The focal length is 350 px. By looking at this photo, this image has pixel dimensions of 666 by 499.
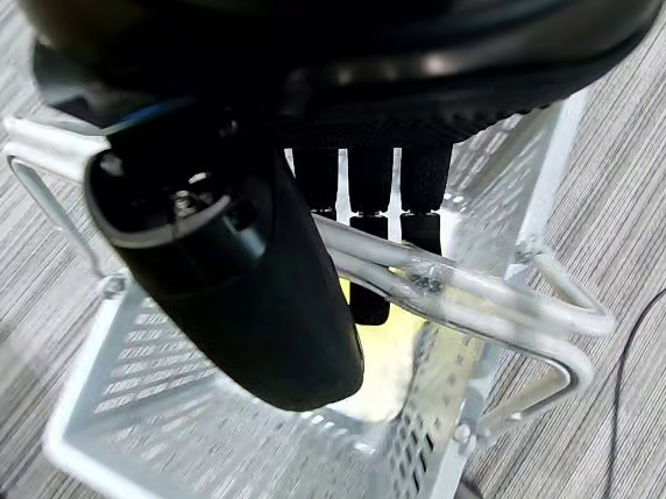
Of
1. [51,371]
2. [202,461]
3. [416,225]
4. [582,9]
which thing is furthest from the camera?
[51,371]

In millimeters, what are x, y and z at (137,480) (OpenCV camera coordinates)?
(-129, 154, 235)

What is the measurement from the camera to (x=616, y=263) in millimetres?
576

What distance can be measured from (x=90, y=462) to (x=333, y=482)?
19.9 cm

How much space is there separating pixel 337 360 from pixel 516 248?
0.162 meters

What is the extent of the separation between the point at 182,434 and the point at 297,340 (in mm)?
281

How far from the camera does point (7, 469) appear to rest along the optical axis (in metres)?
0.668

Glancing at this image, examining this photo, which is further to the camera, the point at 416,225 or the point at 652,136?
the point at 652,136

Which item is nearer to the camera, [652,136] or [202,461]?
[202,461]

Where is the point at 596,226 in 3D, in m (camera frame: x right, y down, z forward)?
(0.461, -0.041, 0.601)

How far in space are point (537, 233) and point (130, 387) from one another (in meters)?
0.320

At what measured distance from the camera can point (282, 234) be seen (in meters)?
0.064

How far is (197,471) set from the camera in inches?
10.47

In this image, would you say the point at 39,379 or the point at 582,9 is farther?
the point at 39,379

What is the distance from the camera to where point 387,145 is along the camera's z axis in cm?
7.8

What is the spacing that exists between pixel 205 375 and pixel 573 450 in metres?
0.541

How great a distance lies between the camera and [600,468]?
1.619 ft

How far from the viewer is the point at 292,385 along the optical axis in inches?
3.42

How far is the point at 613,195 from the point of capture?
2.003ft

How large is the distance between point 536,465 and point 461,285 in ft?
1.890

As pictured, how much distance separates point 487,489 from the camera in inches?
20.18

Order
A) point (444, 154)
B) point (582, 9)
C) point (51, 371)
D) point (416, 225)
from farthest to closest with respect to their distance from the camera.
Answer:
point (51, 371) > point (416, 225) > point (444, 154) > point (582, 9)

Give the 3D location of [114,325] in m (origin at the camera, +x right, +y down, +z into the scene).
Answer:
(-0.156, 0.054, 0.258)
